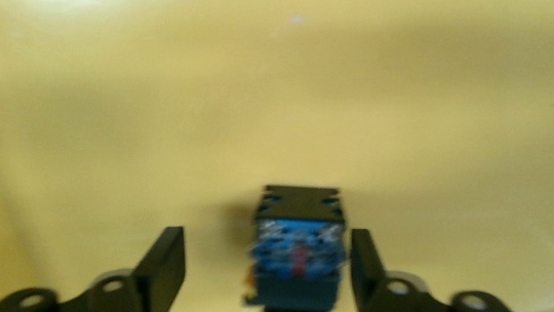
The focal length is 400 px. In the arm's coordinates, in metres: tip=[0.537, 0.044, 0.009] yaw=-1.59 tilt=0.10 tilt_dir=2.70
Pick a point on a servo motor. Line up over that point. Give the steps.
Servo motor: pixel (297, 245)
Going straight down, the gripper lands at: (270, 247)
Gap right in the picture ≈ 0.011 m
Gap up in the picture ≈ 0.008 m
Picture right, in the arm's axes = (cos(yaw), sin(yaw)) = (cos(-1.59), sin(-1.59)) = (-0.019, -1.000)
Picture up, in the arm's axes = (-sin(yaw), cos(yaw)) = (1.000, -0.019)
Move = gap right · picture right + gap up · picture up = 0.011 · (-0.019, -1.000) + 0.008 · (1.000, -0.019) = (0.008, -0.011) m
Goal = tip + move = (0.537, 0.044) + (0.008, -0.011) = (0.545, 0.033) m
Distance to move = √(0.008² + (-0.011)²) = 0.014 m
Lined up before moving (within 0.02 m)? 0.014 < 0.02, so yes
